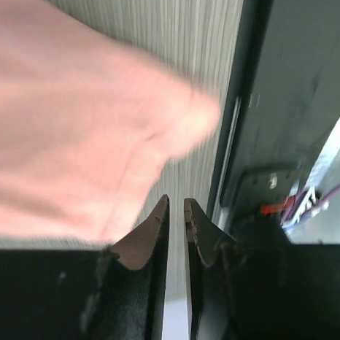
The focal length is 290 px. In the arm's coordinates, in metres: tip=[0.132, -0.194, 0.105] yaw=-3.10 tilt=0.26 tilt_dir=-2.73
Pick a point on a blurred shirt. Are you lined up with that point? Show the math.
Blurred shirt: at (46, 121)
Where the gripper would land: (148, 103)
Error right in the picture ≈ -0.073 m
Error up in the picture ≈ -0.003 m
Picture right, in the arm's axes = (cos(yaw), sin(yaw)) = (cos(-3.10), sin(-3.10)) = (-0.999, -0.042)
Picture up, in the arm's axes = (-sin(yaw), cos(yaw)) = (0.042, -0.999)
Move = error right × picture right + error up × picture up = -0.073 × (-0.999, -0.042) + (-0.003) × (0.042, -0.999) = (0.073, 0.006) m
New position = tip + move = (0.132, -0.194) + (0.073, 0.006) = (0.205, -0.188) m
Length of the move = √(0.073² + 0.006²) = 0.073 m
Lined up (within 0.02 m)? 0.073 ≥ 0.02, so no
